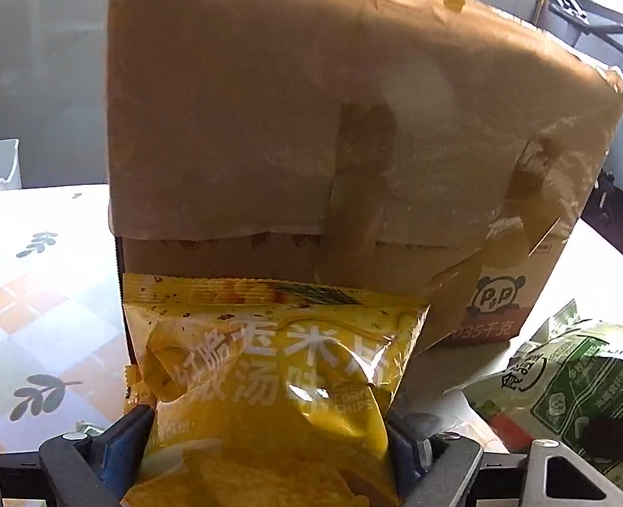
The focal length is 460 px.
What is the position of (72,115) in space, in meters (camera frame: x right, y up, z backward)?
(-0.715, 0.446, -1.225)

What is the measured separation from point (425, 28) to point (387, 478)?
0.170 meters

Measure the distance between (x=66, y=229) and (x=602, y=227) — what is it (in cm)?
152.2

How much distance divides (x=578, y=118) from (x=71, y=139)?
140.0cm

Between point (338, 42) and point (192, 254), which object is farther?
point (192, 254)

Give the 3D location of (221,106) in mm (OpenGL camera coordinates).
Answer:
(-35, 60, -176)

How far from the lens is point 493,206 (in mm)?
245

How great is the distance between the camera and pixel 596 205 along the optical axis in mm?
1295

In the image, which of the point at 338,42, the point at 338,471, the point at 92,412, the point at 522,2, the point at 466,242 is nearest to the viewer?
the point at 338,471

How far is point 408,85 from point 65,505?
19.4cm

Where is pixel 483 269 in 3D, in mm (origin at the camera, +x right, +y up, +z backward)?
(110, -8, -277)

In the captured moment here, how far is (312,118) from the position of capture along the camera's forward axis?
0.189 meters

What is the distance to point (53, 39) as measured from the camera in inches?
42.10

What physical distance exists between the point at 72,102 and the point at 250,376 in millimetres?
1394

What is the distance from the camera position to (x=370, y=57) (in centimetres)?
17.8

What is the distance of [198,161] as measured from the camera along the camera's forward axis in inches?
7.37

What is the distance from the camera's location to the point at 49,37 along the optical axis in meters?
1.058

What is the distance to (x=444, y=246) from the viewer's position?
0.247 metres

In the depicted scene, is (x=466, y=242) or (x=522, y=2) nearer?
(x=466, y=242)

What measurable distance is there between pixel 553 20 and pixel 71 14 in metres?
1.780

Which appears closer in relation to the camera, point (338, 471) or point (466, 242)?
point (338, 471)

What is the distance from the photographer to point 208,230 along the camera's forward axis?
20.7 cm

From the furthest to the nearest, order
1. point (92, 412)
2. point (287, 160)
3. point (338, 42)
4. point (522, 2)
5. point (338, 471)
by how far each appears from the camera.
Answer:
point (522, 2) > point (92, 412) > point (287, 160) > point (338, 42) > point (338, 471)
